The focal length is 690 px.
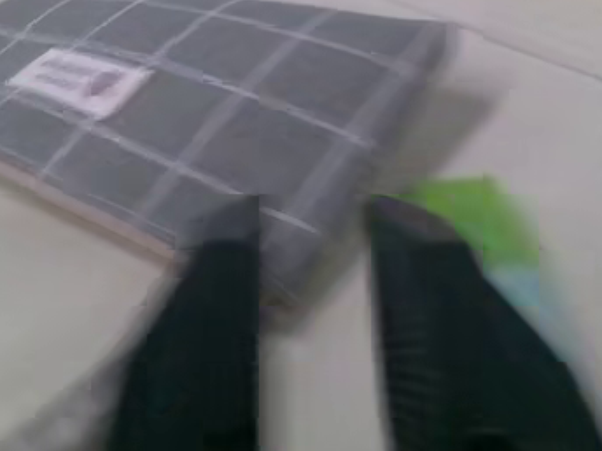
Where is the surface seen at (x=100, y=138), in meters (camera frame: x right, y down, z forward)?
(-0.063, -0.027, 0.212)

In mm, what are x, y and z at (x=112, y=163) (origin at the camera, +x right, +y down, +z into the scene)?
(-57, -19, 203)

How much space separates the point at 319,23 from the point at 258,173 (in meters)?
0.082

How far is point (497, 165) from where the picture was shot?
216 millimetres

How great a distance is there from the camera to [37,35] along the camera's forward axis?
267 mm

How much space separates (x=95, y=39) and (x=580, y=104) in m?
0.179

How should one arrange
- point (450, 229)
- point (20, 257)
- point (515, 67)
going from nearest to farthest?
point (450, 229) → point (20, 257) → point (515, 67)

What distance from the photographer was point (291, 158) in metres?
0.196

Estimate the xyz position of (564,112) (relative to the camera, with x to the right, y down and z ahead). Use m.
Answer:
(0.090, -0.039, 0.240)

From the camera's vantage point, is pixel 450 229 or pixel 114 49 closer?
pixel 450 229

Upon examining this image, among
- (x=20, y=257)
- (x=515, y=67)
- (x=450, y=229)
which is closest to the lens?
(x=450, y=229)

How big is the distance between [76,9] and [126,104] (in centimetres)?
8.4

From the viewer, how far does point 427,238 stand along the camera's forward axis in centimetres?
8.0

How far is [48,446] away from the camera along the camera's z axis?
0.485 ft

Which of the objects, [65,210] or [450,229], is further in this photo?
[65,210]

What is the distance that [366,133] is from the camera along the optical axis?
0.202m

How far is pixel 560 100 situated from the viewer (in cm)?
24.6

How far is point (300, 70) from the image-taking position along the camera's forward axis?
225 mm

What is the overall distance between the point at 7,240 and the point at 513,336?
16.5 cm

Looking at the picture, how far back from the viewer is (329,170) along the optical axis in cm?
19.1

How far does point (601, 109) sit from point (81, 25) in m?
0.197

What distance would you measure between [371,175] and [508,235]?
0.131ft
